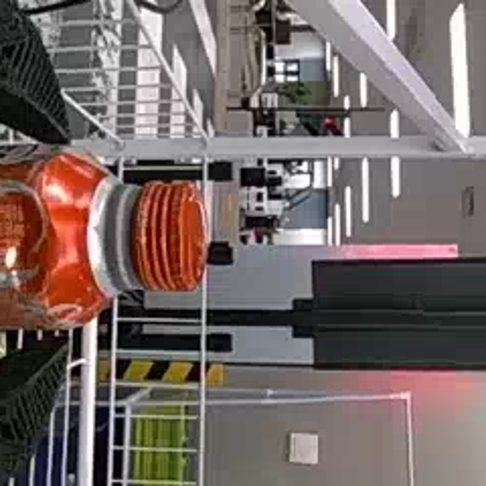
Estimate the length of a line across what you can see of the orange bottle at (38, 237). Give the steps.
Actual size ≈ 5.9 cm
Opposite edges: (36, 146), (40, 326)
Size in pixels = √((40 - 36)² + (326 - 146)²) = 180 px
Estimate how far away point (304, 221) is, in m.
9.037
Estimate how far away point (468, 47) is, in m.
3.811
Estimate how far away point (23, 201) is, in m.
0.128
